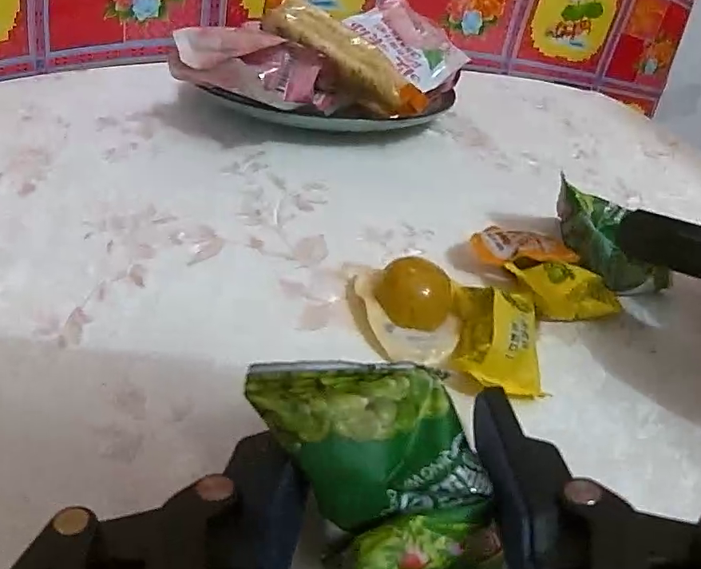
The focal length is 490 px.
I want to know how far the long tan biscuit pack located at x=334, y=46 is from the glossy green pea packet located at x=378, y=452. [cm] 20.3 cm
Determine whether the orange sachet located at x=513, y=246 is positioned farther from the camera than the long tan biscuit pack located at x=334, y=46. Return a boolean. False
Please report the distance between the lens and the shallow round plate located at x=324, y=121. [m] 0.239 m
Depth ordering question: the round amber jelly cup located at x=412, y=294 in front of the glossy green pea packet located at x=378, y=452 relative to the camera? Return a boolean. False
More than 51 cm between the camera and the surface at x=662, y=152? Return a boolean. False
